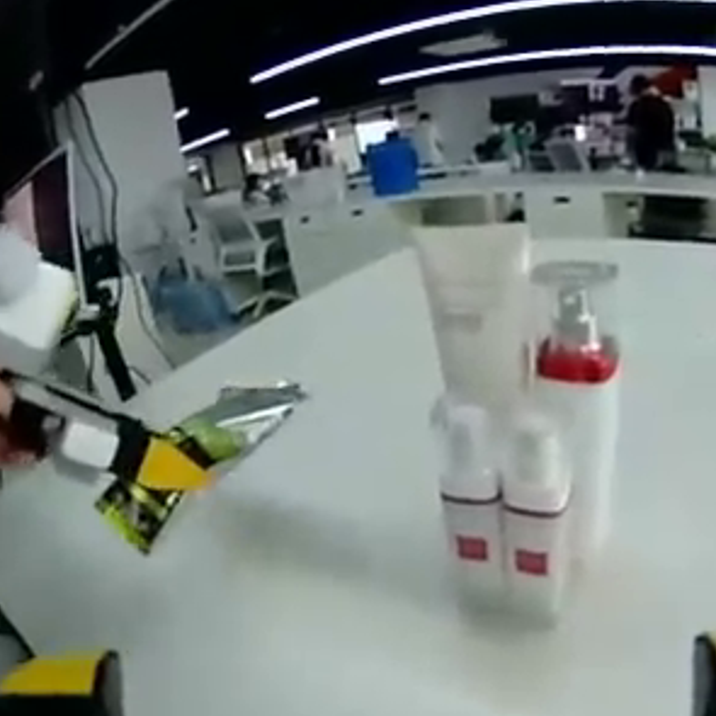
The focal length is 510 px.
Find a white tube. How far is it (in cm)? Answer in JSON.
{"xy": [472, 263], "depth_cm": 23.2}
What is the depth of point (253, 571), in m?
0.32
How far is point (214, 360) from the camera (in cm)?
70.7
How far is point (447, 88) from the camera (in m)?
4.75
